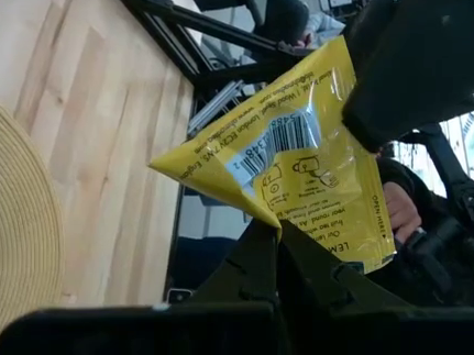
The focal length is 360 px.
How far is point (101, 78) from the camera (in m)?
0.49
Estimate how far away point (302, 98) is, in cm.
10.3
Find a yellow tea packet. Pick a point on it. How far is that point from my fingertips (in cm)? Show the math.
Where the fingertips would meet: at (278, 233), depth ≈ 11.0 cm
Yellow tea packet: at (275, 161), depth ≈ 10.2 cm
Forward = object depth - fingertip depth = 10.2 - 11.0 = -0.8 cm
Right of the fingertips ≈ -0.1 cm
Down from the fingertips ≈ -2.2 cm
Distance = √(forward² + right² + down²) = √((-0.8)² + (-0.1)² + (-2.2)²) = 2.3 cm
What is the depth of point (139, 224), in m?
0.55
